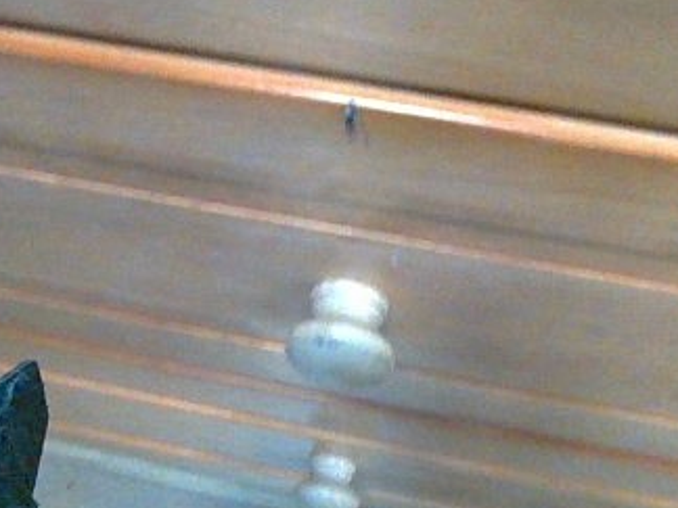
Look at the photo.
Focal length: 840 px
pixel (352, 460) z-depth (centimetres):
31.4
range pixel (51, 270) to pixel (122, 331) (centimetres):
3.6
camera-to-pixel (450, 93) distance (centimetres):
12.6
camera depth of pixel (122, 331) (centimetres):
23.9
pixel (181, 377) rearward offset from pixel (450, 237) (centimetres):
11.0
